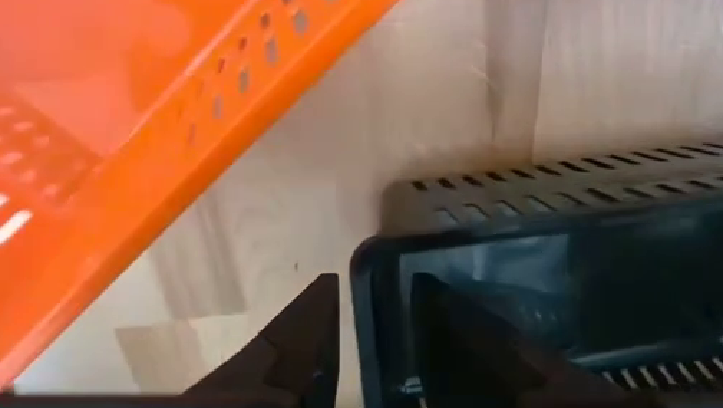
estimated depth of the orange basket at (x=92, y=117) - 120 mm
black basket position in the image - (x=594, y=259)
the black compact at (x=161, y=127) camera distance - black compact not visible
